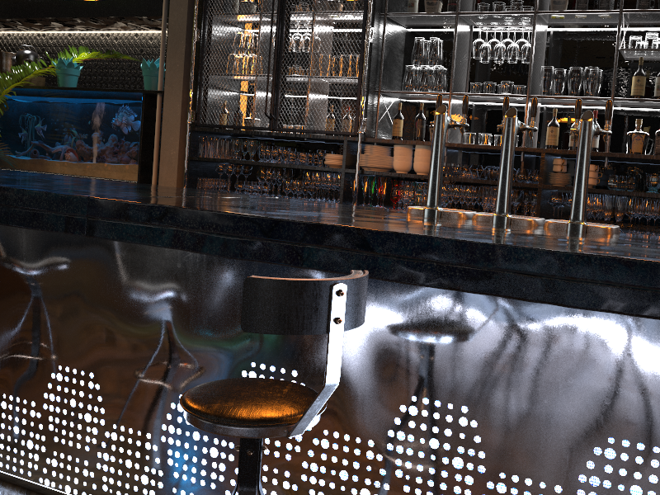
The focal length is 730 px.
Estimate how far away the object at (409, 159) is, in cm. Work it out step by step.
Edges: (393, 159), (430, 159)
True size ≈ 27.9 cm
Size in pixels = 430 - 393 = 37 px
Depth = focal length * true size / size in pixels = 730 * 27.9 / 37 = 550.5 cm
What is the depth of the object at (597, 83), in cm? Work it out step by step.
Edges: (598, 67), (592, 96)
True size ≈ 20.1 cm
Size in pixels = sqrt((598 - 592)^2 + (96 - 67)^2) = 30 px
Depth = focal length * true size / size in pixels = 730 * 20.1 / 30 = 489.1 cm
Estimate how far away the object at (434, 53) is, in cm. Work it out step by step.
Edges: (435, 37), (434, 65)
True size ≈ 21.3 cm
Size in pixels = sqrt((435 - 434)^2 + (65 - 37)^2) = 28 px
Depth = focal length * true size / size in pixels = 730 * 21.3 / 28 = 555.3 cm
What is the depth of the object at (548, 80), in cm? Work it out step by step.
Edges: (548, 65), (548, 95)
True size ≈ 20.6 cm
Size in pixels = 95 - 65 = 30 px
Depth = focal length * true size / size in pixels = 730 * 20.6 / 30 = 501.3 cm
